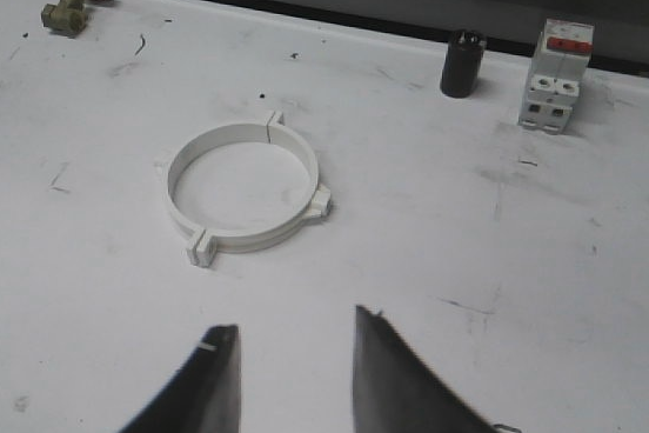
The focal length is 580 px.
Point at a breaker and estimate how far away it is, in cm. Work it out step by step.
Position in the image: (560, 60)
Opposite edges: (542, 128), (570, 23)
Span in pixels = √((570 − 542)² + (128 − 23)²) = 109 px
Physical span ≈ 8.2 cm
Depth = focal length × physical span / span in pixels = 580 × 8.2 / 109 = 43.6 cm
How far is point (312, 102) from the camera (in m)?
0.52
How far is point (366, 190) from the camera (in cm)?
45.1
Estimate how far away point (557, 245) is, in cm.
40.9
